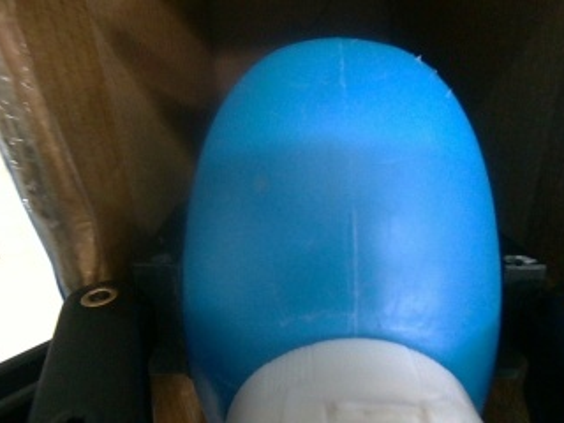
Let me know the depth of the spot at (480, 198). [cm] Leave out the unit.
7
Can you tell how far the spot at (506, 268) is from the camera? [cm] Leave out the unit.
8
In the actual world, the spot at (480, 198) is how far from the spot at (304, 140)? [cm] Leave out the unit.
4
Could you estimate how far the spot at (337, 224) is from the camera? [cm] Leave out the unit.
6
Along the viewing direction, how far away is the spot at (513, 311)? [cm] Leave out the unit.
8
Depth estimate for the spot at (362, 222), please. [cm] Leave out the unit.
6
